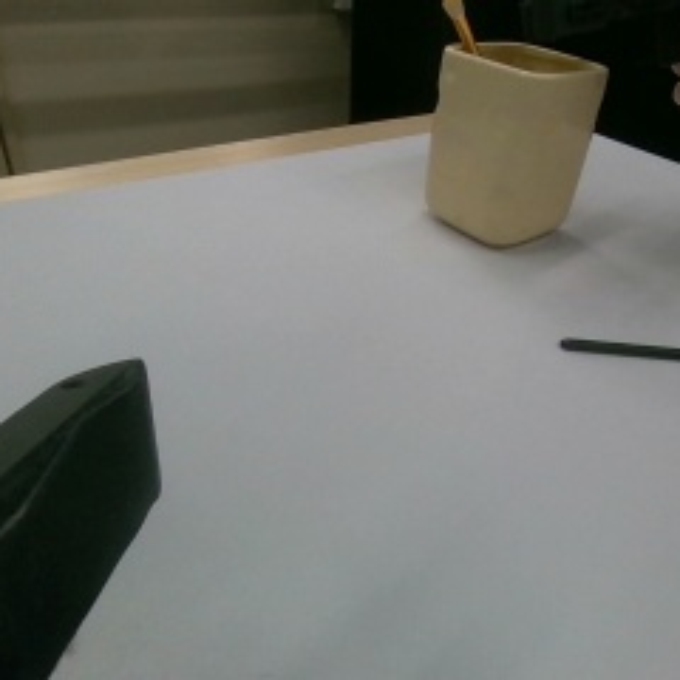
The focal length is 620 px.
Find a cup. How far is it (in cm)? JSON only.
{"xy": [514, 145], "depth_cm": 35.9}
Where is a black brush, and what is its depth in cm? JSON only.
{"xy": [670, 352], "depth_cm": 31.8}
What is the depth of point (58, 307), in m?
0.299
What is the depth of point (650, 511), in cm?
23.4
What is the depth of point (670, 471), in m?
0.252
